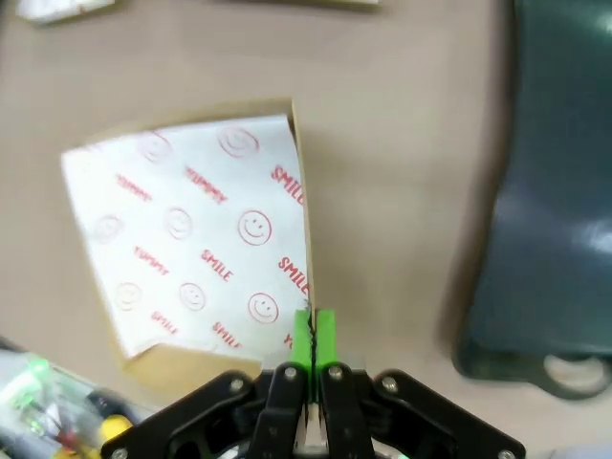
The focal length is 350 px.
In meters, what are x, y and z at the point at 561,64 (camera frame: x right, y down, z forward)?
(0.190, -0.128, 0.185)

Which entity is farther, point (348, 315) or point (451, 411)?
point (348, 315)

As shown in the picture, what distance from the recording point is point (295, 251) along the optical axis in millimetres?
146

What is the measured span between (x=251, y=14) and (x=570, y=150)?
25.0cm

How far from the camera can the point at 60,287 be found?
0.261m

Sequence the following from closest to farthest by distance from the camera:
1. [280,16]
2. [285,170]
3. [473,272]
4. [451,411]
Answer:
[451,411], [285,170], [280,16], [473,272]

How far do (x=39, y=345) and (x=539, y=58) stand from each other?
52.2 centimetres

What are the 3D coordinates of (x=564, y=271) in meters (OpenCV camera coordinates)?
(0.201, 0.027, 0.217)

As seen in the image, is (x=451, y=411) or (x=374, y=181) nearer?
(x=451, y=411)

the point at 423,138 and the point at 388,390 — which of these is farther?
the point at 423,138

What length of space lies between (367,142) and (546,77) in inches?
5.76

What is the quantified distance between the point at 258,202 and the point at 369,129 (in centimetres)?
11.1

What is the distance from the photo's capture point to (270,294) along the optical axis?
0.152 meters

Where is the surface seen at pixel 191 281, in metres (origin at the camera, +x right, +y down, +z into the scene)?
(-0.055, 0.021, 0.158)

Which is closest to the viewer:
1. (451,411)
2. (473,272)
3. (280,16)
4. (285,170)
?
(451,411)

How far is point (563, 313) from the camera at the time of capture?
0.224 meters

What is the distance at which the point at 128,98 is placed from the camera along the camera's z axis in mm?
223

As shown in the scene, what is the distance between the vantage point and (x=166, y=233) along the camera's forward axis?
0.154m

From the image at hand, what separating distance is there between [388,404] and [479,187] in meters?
0.180

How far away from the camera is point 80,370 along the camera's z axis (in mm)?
278

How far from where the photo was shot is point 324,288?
0.241 meters

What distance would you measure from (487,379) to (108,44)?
1.267 ft

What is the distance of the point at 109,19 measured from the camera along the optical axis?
0.210 metres
